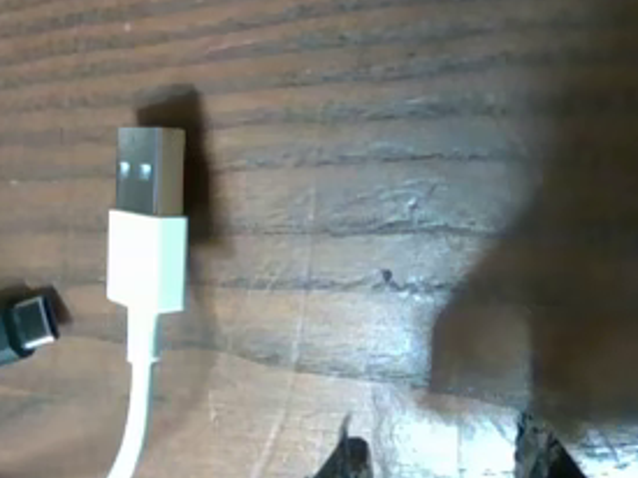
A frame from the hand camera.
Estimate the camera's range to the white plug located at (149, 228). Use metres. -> 0.112 m
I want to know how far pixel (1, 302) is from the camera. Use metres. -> 0.143 m
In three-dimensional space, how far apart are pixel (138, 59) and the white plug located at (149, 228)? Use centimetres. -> 2.5 cm
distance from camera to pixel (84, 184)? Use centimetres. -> 12.5 cm
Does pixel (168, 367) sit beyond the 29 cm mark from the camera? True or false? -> false
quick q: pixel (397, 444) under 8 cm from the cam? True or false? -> false
